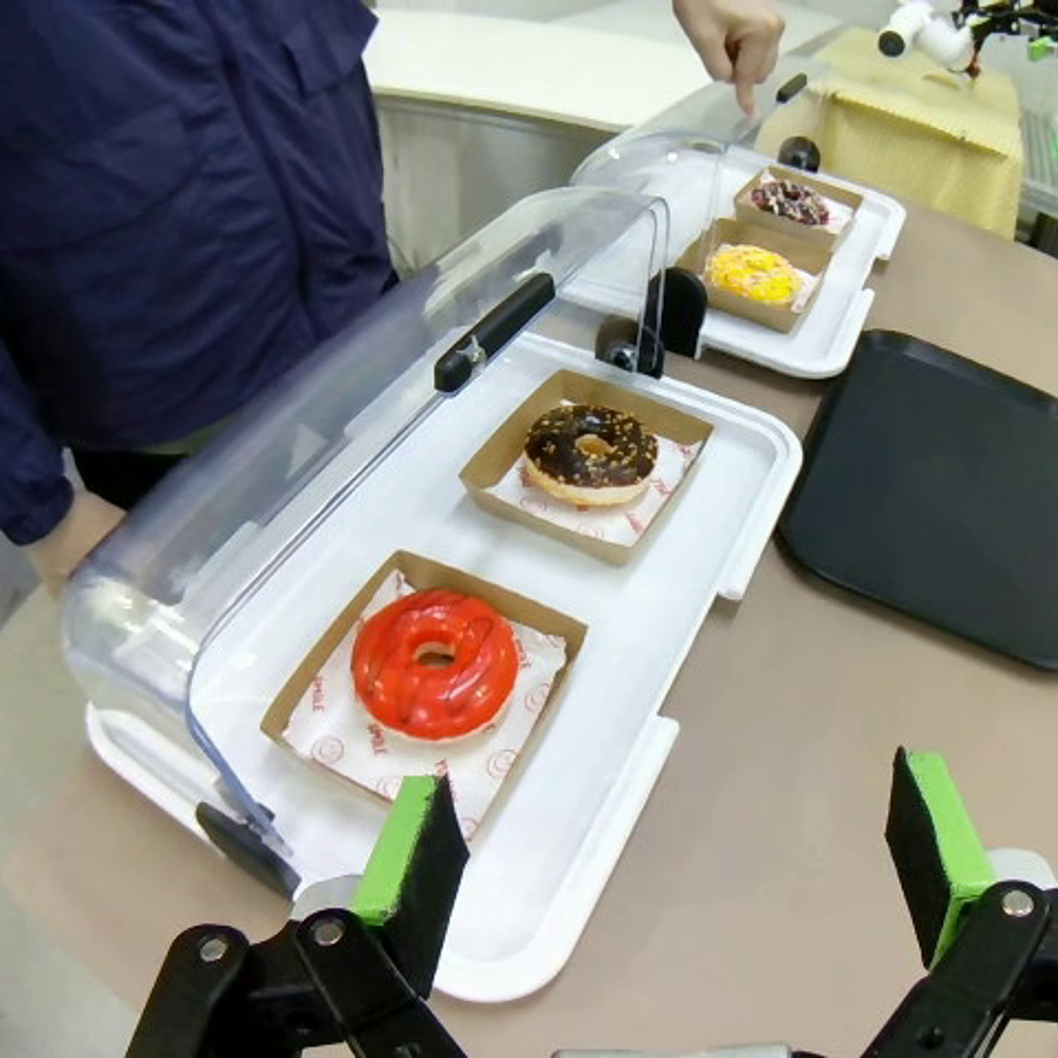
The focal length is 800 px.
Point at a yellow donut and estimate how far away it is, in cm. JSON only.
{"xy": [752, 274], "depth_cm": 73.3}
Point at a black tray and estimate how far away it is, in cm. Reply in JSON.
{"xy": [948, 494], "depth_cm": 60.3}
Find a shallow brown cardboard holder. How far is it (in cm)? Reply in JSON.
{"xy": [560, 386], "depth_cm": 60.0}
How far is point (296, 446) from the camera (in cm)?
32.4
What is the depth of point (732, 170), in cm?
98.1
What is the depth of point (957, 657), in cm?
49.5
